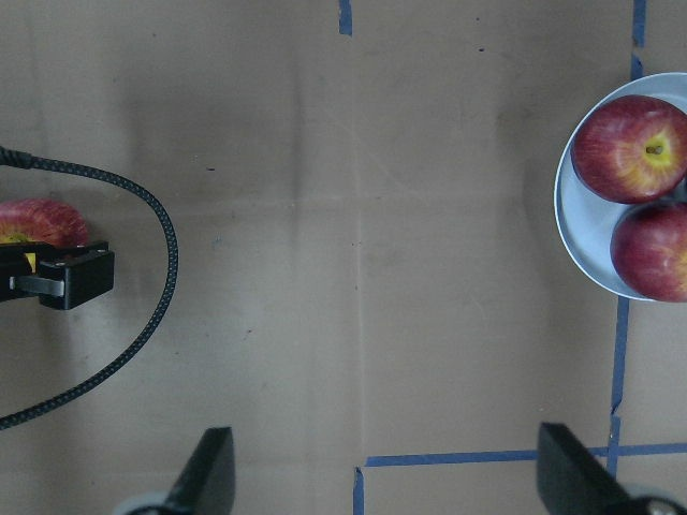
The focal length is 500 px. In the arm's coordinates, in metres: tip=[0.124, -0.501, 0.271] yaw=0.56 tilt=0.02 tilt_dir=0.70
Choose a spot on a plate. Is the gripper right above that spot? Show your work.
Plate: pixel (587, 219)
Where the gripper would land: (355, 294)
Error right in the picture ≈ 0.195 m
Error up in the picture ≈ 0.059 m
Picture right, in the arm's axes = (cos(yaw), sin(yaw)) = (cos(0.56), sin(0.56)) = (0.847, 0.531)
Picture up, in the arm's axes = (-sin(yaw), cos(yaw)) = (-0.531, 0.847)
Move = error right × picture right + error up × picture up = 0.195 × (0.847, 0.531) + 0.059 × (-0.531, 0.847) = (0.134, 0.154) m
Target = tip + move = (0.124, -0.501) + (0.134, 0.154) = (0.258, -0.347) m
Distance to move = √(0.134² + 0.154²) = 0.204 m
Lined up (within 0.02 m)? 0.204 ≥ 0.02, so no
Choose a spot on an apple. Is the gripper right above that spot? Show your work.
Apple: pixel (628, 155)
Where the gripper would land: (355, 294)
Error right in the picture ≈ 0.190 m
Error up in the picture ≈ 0.106 m
Picture right, in the arm's axes = (cos(yaw), sin(yaw)) = (cos(0.56), sin(0.56)) = (0.847, 0.531)
Picture up, in the arm's axes = (-sin(yaw), cos(yaw)) = (-0.531, 0.847)
Move = error right × picture right + error up × picture up = 0.190 × (0.847, 0.531) + 0.106 × (-0.531, 0.847) = (0.105, 0.191) m
Target = tip + move = (0.124, -0.501) + (0.105, 0.191) = (0.229, -0.310) m
Distance to move = √(0.105² + 0.191²) = 0.218 m
Lined up (within 0.02 m)? 0.218 ≥ 0.02, so no
